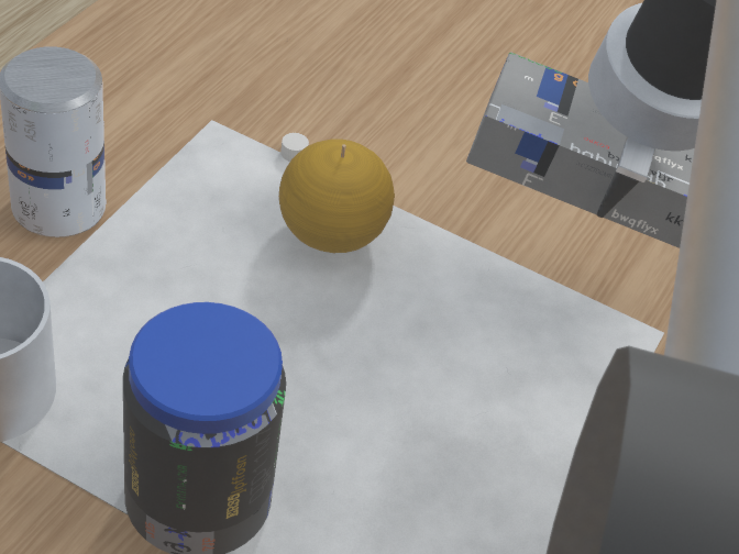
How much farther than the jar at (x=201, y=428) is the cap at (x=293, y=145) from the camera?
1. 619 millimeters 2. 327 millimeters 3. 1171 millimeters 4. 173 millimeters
2
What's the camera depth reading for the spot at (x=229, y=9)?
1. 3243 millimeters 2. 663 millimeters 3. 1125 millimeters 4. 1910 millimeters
3
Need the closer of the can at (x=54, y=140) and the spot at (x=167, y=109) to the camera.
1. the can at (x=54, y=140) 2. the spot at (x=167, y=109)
1
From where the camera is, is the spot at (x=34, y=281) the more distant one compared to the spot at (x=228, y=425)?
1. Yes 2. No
1
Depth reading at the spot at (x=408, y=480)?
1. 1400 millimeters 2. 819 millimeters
2
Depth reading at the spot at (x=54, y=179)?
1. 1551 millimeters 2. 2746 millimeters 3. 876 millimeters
3
